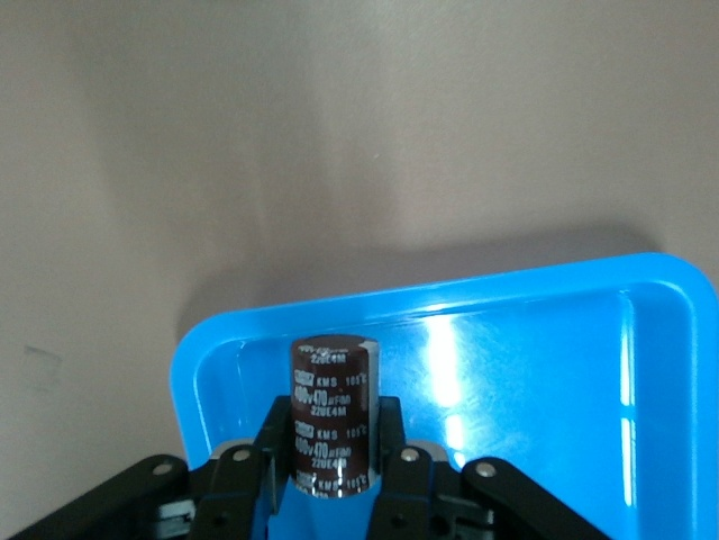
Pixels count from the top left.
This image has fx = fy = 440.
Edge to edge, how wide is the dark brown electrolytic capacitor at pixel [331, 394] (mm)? 27 millimetres.
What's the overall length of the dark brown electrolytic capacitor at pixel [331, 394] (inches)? 2.0 inches.
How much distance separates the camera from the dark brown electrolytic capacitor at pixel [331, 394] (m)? 0.131 metres.
